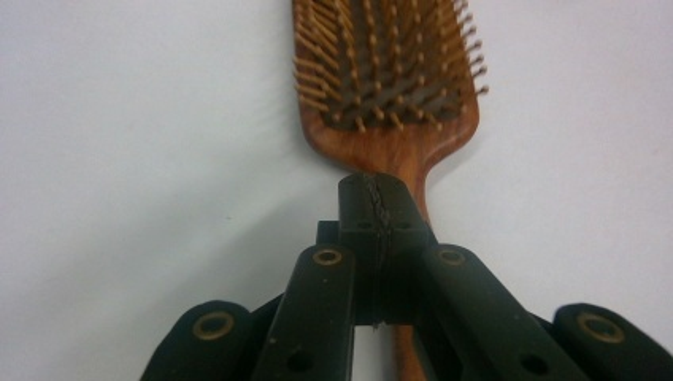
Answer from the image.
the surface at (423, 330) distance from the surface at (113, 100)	0.184 m
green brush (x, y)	Not visible
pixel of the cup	No cup in this image
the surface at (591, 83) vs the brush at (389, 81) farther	The surface at (591, 83)
